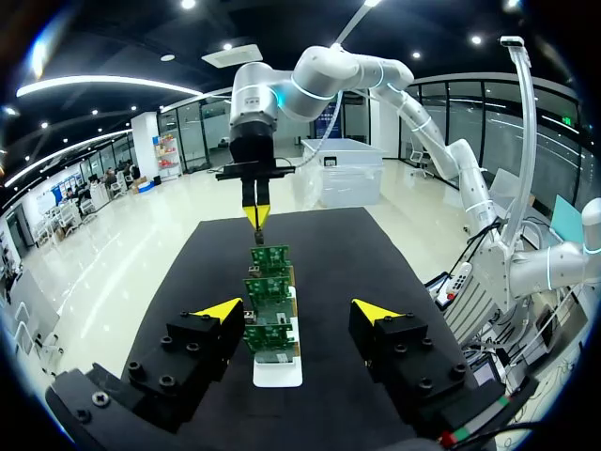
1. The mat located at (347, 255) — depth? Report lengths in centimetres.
53.7 centimetres
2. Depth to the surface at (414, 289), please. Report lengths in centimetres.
39.9 centimetres
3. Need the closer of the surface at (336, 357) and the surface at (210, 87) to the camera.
the surface at (336, 357)
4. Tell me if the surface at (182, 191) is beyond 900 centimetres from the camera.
no
